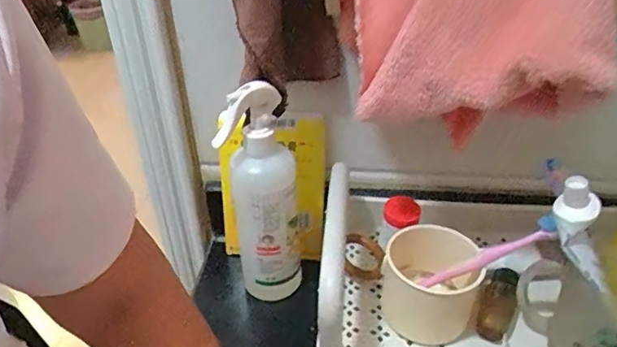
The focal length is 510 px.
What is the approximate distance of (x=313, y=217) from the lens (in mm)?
580

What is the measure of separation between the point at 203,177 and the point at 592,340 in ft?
1.445

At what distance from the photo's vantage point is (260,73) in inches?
18.09

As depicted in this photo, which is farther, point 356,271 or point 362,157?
point 362,157

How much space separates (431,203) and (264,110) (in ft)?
0.758

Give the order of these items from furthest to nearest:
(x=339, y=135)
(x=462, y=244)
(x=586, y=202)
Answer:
(x=339, y=135) > (x=462, y=244) > (x=586, y=202)

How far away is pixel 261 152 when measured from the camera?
1.569 ft

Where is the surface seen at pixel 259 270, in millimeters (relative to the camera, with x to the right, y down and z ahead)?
(-52, 102, 535)

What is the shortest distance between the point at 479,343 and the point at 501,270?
85mm

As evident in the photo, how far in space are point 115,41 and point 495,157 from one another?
1.369 ft

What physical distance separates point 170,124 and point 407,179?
0.278 metres

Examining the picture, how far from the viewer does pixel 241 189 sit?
0.507 metres

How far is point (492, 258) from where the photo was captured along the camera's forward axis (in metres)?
0.434

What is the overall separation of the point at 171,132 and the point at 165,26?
12.1cm

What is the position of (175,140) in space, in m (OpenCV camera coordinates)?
(-0.154, -0.038, 0.583)

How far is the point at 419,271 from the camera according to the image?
0.516m

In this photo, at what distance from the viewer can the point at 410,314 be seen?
20.13 inches

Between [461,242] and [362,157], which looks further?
[362,157]

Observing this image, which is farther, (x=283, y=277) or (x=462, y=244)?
(x=283, y=277)

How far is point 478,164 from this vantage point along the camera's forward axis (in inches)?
22.13

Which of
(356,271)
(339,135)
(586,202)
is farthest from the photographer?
(339,135)

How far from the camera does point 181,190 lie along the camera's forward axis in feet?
2.073

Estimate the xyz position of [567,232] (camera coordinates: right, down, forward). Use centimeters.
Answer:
(19.4, 4.4, 38.5)
